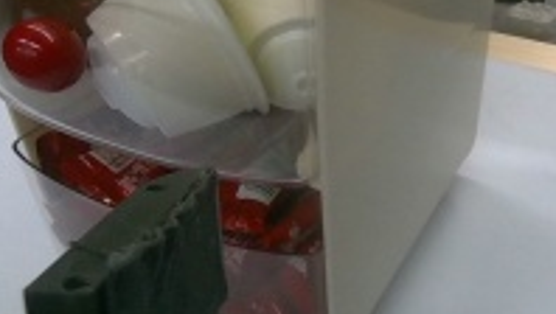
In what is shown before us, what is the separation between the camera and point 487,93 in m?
0.39

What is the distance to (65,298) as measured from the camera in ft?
0.22

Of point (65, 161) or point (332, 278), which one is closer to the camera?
point (332, 278)

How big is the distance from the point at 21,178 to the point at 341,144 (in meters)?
0.24

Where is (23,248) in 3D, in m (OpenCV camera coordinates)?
(-0.114, 0.042, 0.306)

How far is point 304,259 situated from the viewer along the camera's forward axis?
6.96 inches

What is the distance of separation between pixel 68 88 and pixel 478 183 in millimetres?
222

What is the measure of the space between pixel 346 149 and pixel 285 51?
0.03 m

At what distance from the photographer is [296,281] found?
0.604 feet

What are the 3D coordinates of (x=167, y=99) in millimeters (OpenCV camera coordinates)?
(-27, -15, 162)

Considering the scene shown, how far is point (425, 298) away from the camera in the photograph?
256 millimetres

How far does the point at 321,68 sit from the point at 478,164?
214mm

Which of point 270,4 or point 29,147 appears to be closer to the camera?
point 270,4

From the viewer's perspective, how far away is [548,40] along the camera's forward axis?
72.99 inches

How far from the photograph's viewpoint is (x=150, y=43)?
0.512 ft

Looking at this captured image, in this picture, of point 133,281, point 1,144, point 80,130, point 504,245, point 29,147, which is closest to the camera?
point 133,281

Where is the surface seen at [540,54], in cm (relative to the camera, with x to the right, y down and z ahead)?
(20.8, -8.2, 45.6)

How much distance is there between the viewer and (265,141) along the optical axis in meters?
0.17

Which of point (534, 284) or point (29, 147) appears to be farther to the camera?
point (534, 284)

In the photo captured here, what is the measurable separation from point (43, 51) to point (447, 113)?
0.504 ft

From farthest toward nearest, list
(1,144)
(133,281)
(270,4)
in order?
(1,144) > (270,4) > (133,281)

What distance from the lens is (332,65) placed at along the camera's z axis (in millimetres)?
142

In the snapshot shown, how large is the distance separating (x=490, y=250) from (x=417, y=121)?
0.10 metres
